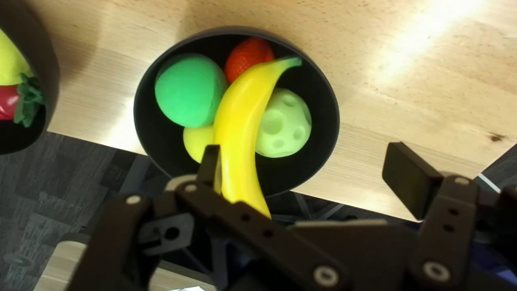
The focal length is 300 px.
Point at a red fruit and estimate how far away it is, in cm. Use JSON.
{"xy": [252, 53], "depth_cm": 23.5}
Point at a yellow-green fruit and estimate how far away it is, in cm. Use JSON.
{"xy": [13, 63], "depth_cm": 23.3}
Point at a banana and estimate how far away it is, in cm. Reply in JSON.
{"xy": [248, 93], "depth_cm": 21.3}
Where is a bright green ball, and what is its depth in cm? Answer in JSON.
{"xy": [191, 86], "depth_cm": 22.8}
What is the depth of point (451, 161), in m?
0.346
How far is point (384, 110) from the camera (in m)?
0.304
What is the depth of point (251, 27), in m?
0.250
